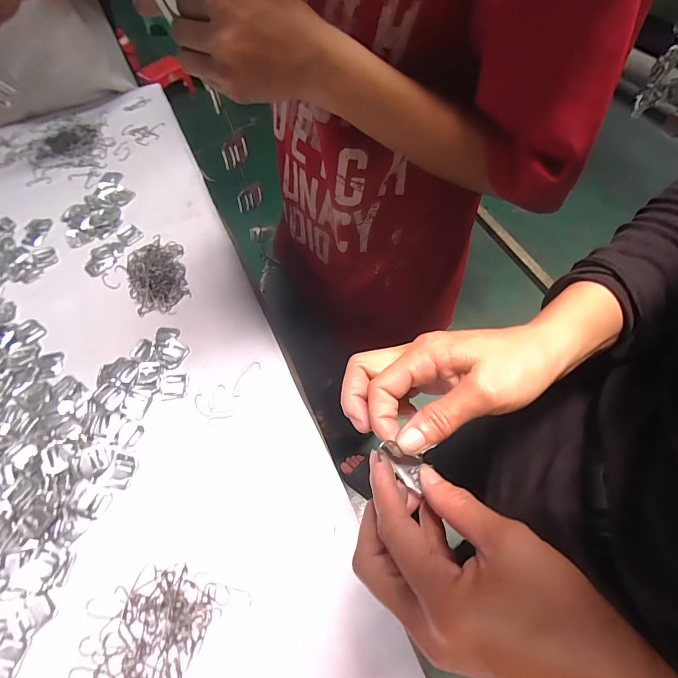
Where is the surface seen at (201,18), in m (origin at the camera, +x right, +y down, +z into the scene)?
(-0.088, -0.206, 0.248)

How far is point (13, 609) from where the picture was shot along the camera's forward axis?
353 millimetres

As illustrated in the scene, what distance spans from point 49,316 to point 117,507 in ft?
0.959

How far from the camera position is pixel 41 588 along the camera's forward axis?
36.1 centimetres

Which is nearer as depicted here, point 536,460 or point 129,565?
point 536,460

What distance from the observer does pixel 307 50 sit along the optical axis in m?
0.260

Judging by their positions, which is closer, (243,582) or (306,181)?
(243,582)

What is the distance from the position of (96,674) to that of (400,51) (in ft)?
1.858

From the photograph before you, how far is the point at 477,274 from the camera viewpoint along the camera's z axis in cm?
146.9

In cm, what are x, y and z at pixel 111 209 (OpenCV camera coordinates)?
(-35.6, -20.3, 60.4)

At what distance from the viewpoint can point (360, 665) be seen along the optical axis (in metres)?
0.322

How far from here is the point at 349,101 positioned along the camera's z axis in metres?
0.291

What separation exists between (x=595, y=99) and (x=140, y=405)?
0.501m

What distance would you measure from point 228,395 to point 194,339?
0.096 metres

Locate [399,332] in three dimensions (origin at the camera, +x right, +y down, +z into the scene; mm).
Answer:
(85, -10, 548)

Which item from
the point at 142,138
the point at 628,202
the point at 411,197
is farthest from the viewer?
the point at 628,202

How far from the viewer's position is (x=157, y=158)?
687mm

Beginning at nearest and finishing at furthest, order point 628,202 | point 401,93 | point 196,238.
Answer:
point 401,93 → point 196,238 → point 628,202

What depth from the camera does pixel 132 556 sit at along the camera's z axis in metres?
0.375

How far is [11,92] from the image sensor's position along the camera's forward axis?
0.610 m

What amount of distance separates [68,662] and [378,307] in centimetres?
46.3

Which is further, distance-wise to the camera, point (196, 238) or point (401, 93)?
point (196, 238)

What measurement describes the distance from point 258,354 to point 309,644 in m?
0.293
